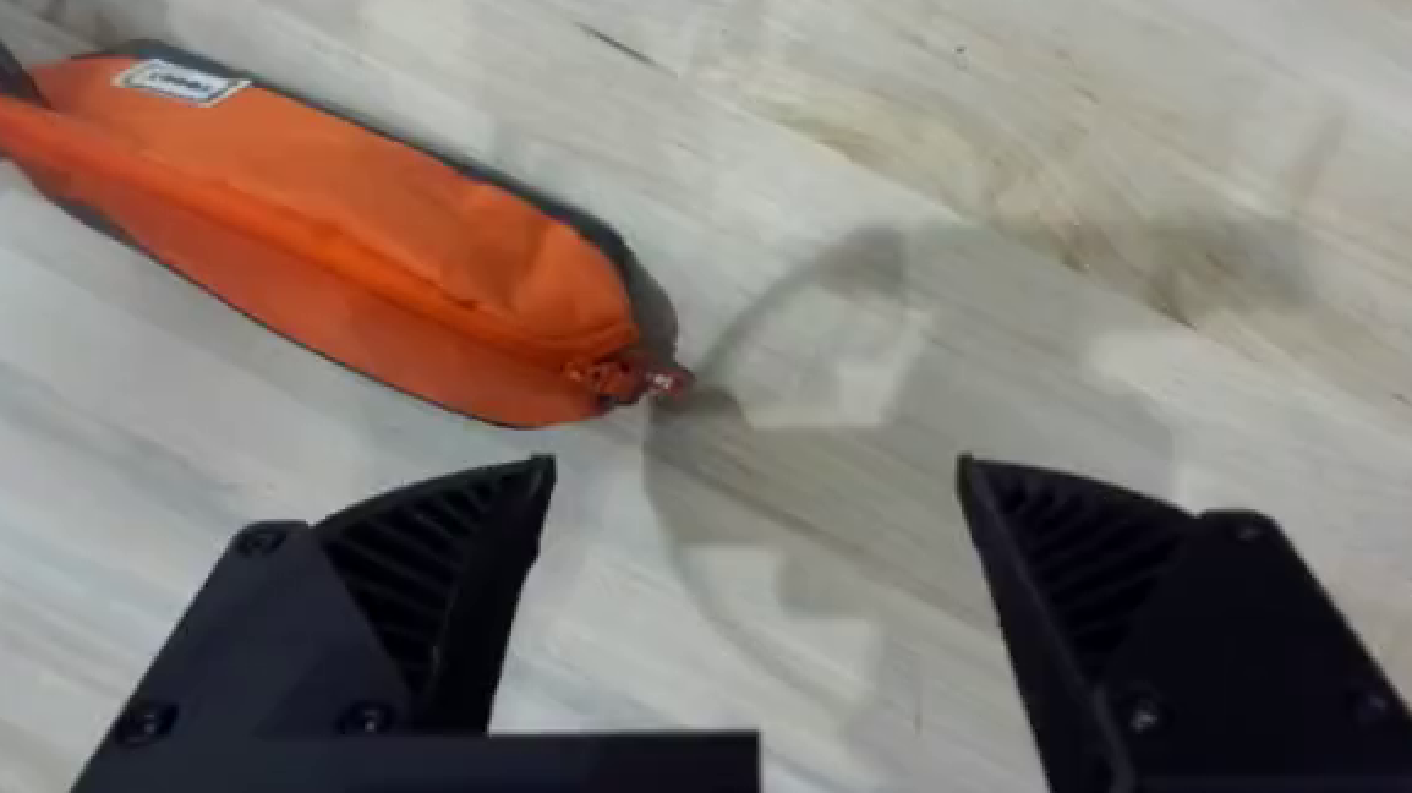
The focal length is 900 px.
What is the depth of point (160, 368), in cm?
36.9
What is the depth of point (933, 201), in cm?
33.0
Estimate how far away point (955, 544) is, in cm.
34.6
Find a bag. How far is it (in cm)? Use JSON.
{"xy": [321, 228], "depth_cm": 27.0}
